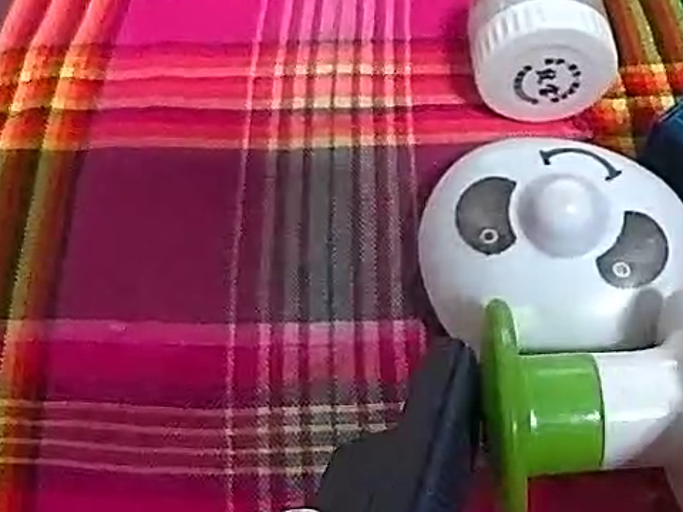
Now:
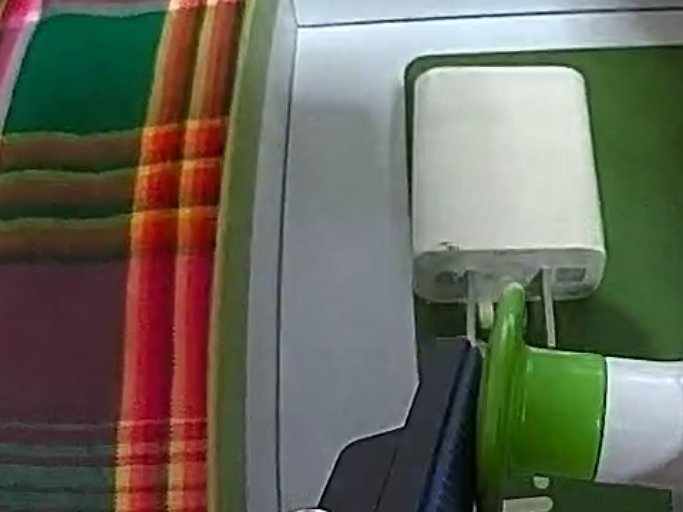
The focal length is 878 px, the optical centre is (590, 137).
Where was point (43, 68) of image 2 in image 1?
out of view
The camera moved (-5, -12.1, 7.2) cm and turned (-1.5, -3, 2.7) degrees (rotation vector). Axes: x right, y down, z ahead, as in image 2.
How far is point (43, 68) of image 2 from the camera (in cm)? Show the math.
In image 1: out of view, so can't triangulate
Estimated depth ≈ 17.9 cm
